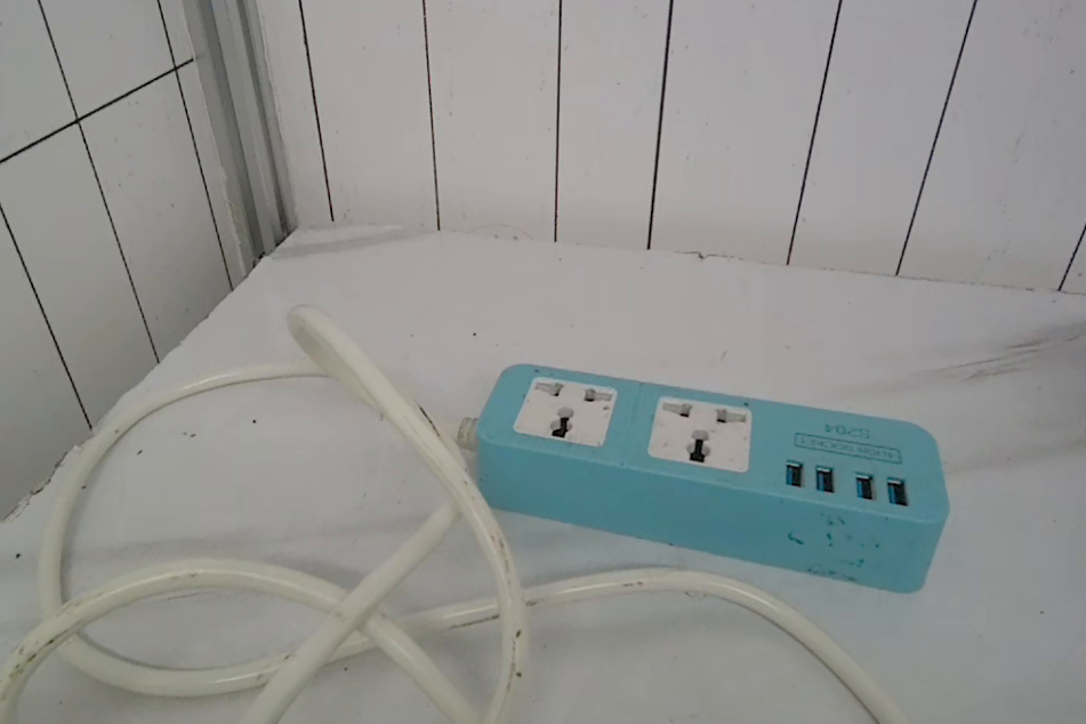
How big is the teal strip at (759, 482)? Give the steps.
Actual size ≈ 15.0 cm
Edges: (475, 436), (947, 514)
Size in pixels = √((947 - 475)² + (514 - 436)²) = 478 px
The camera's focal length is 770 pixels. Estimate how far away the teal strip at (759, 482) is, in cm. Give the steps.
Distance from the camera = focal length × actual size / size in pixels = 770 × 15.0 / 478 = 24.2 cm
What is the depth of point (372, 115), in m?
0.45
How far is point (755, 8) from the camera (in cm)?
36.7
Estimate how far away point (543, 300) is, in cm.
40.2
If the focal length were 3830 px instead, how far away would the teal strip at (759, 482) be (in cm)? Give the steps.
Distance from the camera = focal length × actual size / size in pixels = 3830 × 15.0 / 478 = 120.2 cm
